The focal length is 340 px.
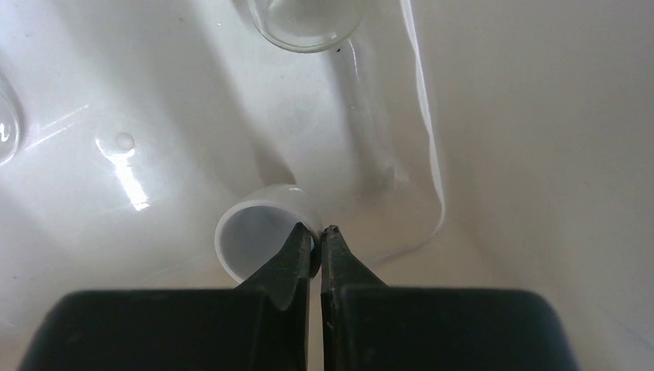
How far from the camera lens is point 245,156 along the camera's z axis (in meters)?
0.172

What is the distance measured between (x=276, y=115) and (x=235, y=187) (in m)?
0.044

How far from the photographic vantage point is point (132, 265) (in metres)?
0.190

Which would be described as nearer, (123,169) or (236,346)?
(236,346)

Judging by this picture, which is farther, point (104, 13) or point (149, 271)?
point (149, 271)

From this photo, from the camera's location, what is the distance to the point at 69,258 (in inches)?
7.01

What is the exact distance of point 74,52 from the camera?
0.136 metres

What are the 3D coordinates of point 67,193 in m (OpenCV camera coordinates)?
(-0.125, 0.004, 0.162)

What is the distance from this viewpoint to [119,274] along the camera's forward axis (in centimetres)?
19.0

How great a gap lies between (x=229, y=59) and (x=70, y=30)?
0.200 feet

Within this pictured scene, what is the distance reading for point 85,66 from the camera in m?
0.139

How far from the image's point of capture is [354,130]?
0.177 meters

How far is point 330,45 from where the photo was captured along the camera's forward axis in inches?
6.10

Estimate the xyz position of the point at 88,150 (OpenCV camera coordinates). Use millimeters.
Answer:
(-110, -16, 154)

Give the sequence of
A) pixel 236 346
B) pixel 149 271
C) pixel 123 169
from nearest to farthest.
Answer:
pixel 236 346, pixel 123 169, pixel 149 271

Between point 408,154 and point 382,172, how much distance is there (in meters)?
0.019

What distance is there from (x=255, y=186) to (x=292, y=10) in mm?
86
